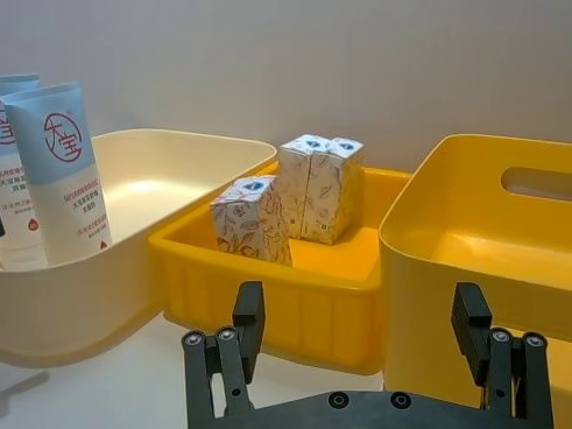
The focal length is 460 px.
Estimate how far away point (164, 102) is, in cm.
60.9
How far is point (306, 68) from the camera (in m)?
0.522
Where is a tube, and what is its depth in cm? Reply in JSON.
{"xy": [46, 117], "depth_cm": 32.9}
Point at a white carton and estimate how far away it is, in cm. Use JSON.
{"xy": [245, 213], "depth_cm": 32.7}
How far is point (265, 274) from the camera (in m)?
0.303
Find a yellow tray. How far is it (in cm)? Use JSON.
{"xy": [323, 301], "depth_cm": 29.9}
